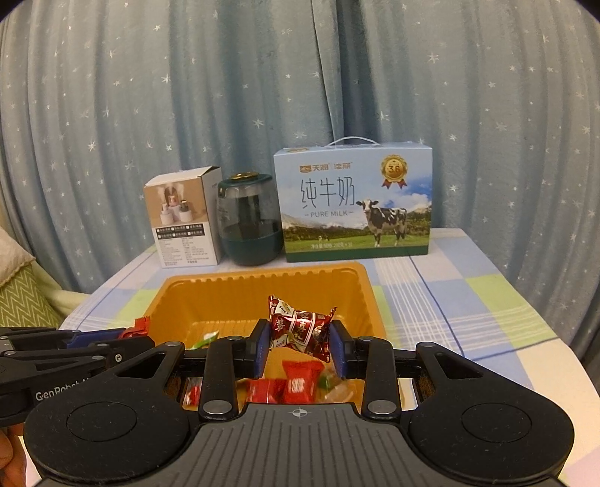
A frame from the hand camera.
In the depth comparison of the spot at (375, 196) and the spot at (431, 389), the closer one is the spot at (431, 389).
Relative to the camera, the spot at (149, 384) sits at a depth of 60 mm.
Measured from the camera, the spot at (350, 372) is 96 mm away.
